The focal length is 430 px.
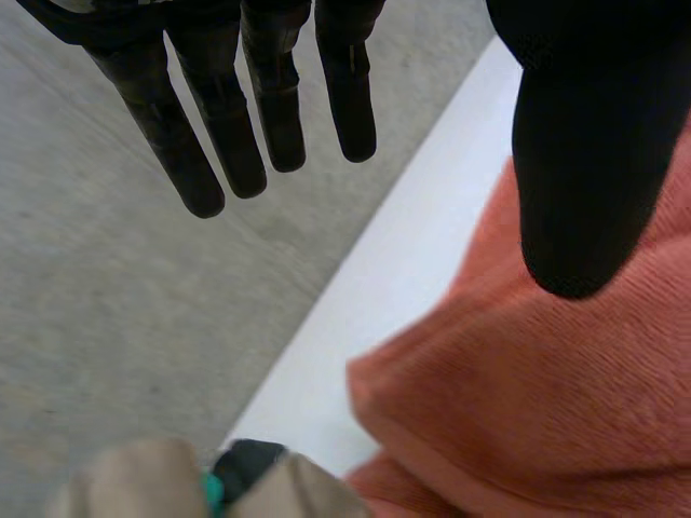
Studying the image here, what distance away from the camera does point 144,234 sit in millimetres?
487

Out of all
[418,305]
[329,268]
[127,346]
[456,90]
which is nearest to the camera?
[418,305]

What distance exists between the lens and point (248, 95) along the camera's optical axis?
57.4 cm

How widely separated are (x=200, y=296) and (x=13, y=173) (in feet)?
0.748

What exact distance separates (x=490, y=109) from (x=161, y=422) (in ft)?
1.768

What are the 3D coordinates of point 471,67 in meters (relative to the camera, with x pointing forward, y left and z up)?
(0.788, -0.233, 0.365)

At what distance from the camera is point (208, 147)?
1.759ft

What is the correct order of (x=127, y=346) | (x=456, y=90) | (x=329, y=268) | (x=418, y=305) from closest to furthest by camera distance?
(x=418, y=305) < (x=127, y=346) < (x=329, y=268) < (x=456, y=90)

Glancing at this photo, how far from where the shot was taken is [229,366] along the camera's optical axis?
1.673 feet

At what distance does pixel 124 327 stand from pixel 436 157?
1.450ft

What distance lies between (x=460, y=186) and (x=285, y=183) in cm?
24.7

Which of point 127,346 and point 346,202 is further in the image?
point 346,202

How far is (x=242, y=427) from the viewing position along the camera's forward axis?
18.75 inches

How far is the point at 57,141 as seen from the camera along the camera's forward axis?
0.459 metres

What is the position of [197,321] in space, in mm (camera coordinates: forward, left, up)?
(500, 177, -69)

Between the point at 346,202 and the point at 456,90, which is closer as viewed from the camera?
the point at 346,202

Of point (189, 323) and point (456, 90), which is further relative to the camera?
point (456, 90)

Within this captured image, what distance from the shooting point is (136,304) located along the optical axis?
18.60 inches

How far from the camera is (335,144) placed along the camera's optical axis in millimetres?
625

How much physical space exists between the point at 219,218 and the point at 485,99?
0.392 m

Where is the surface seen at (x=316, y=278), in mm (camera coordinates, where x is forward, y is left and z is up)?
(581, 41, -22)

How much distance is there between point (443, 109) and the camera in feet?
2.421

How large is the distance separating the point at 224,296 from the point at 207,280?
0.028 metres
